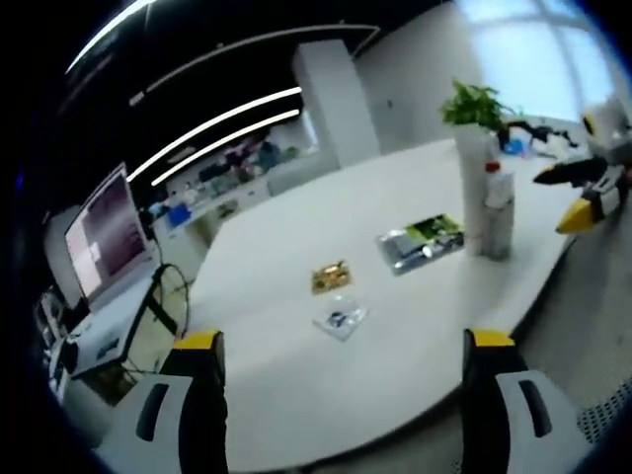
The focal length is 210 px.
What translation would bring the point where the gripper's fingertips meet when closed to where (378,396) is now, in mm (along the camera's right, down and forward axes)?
(41, 94, 32)

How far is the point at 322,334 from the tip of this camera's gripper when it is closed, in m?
0.138

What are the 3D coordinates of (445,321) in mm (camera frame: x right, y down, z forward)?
(121, 88, 202)

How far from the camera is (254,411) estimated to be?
0.537ft

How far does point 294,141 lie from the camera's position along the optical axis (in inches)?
172.88

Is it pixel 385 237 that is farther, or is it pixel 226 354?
pixel 385 237

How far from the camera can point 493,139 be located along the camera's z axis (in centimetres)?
20.7

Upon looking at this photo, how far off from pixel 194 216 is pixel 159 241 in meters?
0.582

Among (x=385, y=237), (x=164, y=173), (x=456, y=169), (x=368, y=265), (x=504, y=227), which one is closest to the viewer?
(x=504, y=227)

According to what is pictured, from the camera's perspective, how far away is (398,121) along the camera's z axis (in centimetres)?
276.6

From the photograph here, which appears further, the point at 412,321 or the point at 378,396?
the point at 412,321

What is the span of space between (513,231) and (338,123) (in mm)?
2723

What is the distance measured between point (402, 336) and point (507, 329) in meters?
0.122

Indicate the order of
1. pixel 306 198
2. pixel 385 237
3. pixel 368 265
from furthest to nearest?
1. pixel 306 198
2. pixel 385 237
3. pixel 368 265

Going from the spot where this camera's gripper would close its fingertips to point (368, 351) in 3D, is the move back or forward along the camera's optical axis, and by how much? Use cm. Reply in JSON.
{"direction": "forward", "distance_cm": 8.2}

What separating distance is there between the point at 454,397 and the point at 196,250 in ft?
9.009

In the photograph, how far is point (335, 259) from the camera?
1.262ft

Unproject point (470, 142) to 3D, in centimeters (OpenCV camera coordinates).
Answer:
(16.1, -12.2, 19.7)

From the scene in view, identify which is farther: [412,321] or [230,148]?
[230,148]

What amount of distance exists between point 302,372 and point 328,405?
0.053 metres

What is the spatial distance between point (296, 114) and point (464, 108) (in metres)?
4.389

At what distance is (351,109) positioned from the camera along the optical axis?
96.33 inches

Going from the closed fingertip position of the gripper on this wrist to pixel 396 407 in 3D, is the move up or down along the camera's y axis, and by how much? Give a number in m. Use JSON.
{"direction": "down", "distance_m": 0.098}

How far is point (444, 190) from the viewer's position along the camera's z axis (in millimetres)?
503

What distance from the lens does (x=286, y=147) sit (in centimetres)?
438.0

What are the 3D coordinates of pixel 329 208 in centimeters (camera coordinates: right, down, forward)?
(-2.6, -10.5, 63.9)

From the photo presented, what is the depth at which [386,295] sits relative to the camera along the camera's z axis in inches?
10.62
